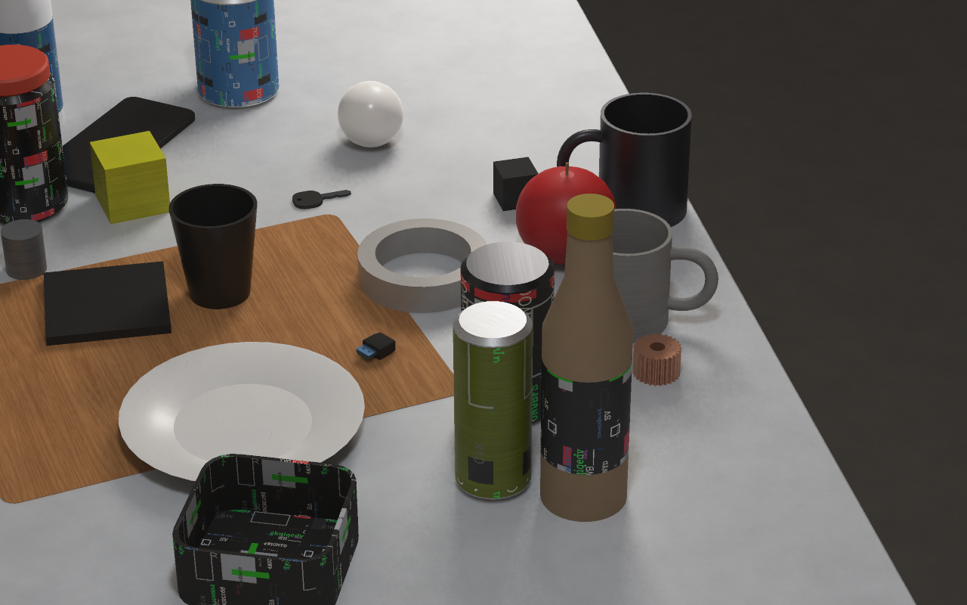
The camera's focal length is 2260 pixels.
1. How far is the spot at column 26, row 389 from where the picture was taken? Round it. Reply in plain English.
Its depth is about 5 feet.
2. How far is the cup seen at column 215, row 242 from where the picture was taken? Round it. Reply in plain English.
Its depth is about 6 feet.
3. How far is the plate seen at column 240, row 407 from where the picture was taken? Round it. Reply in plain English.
Its depth is about 5 feet.
